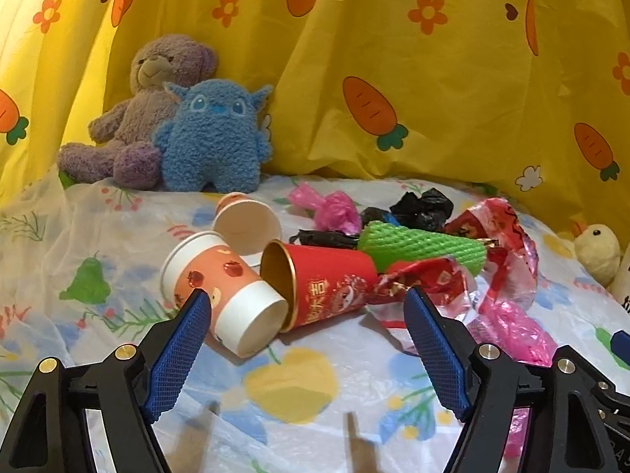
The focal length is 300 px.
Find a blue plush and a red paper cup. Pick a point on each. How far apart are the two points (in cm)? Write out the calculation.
Blue plush: at (213, 142), depth ≈ 44.0 cm
Red paper cup: at (323, 283), depth ≈ 21.4 cm
Offset across the image ≈ 22.5 cm
Depth offset = 44.0 - 21.4 = 22.6 cm
Distance = sqrt(offset across the image^2 + depth offset^2) = sqrt(22.5^2 + 22.6^2) = 31.9 cm
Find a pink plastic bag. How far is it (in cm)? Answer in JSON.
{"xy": [334, 211], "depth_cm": 36.5}
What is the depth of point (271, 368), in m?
0.19
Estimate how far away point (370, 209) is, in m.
0.39
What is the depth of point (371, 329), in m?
0.24
